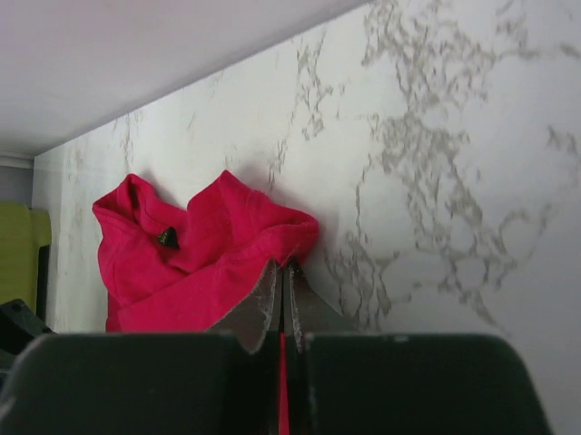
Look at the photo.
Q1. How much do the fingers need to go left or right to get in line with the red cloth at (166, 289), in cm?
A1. left by 7.4 centimeters

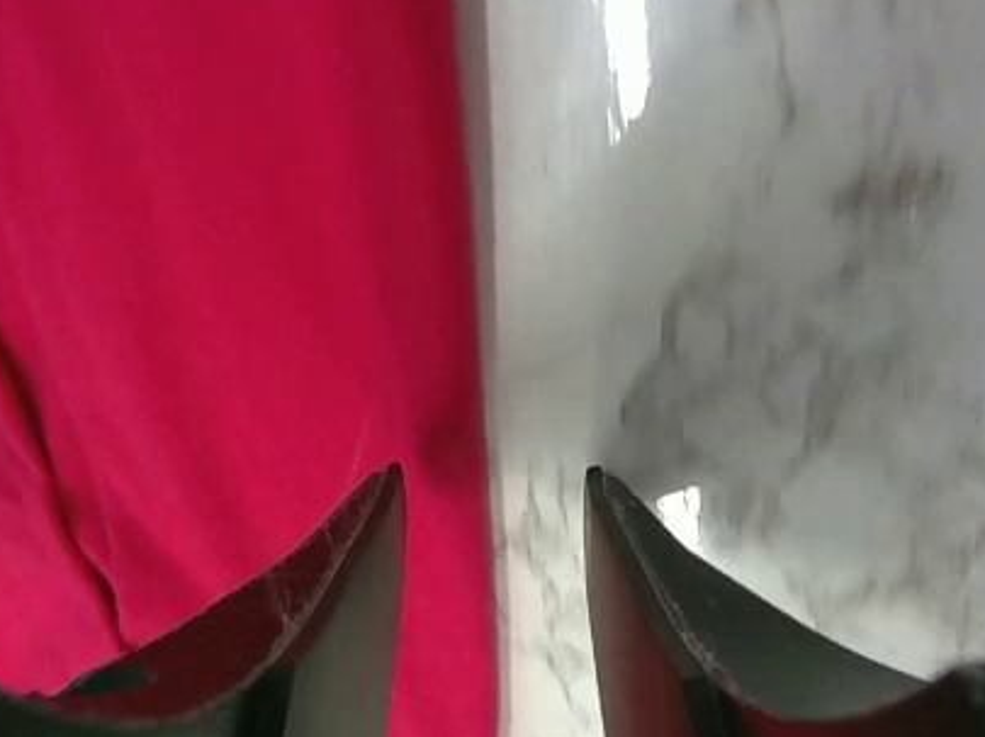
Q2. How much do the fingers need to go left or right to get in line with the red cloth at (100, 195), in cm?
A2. left by 6.6 centimeters

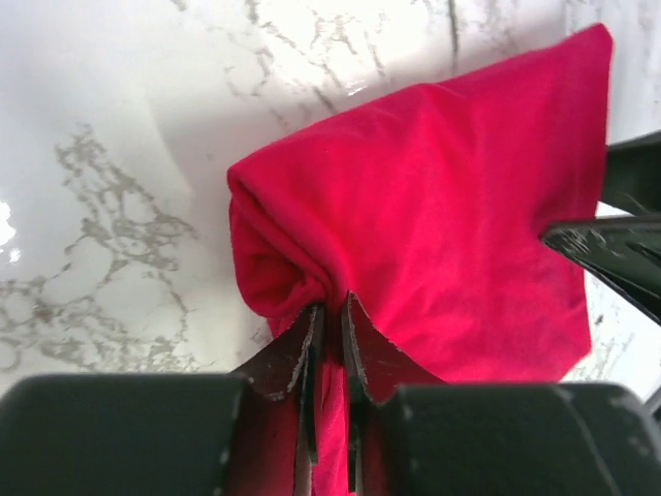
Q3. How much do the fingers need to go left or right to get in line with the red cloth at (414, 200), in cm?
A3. right by 3.3 centimeters

